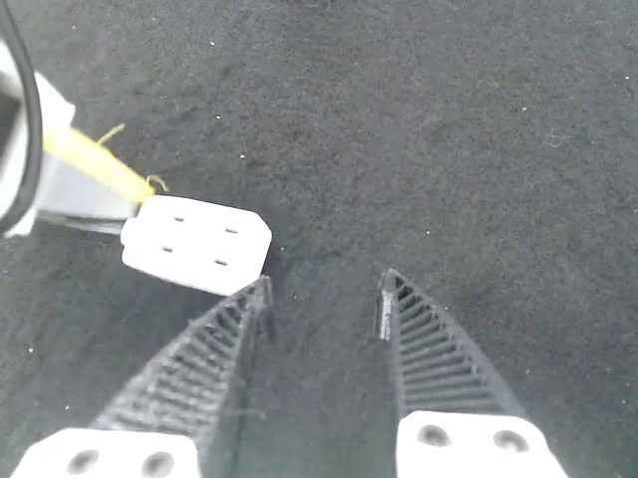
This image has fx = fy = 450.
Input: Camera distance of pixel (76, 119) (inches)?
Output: 8.1
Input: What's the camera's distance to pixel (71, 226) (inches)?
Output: 7.4
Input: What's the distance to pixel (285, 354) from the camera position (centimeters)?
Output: 16.7
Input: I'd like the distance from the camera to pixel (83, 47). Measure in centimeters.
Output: 21.9
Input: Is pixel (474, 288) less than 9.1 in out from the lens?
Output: yes
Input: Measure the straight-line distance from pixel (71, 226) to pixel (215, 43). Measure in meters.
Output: 0.106
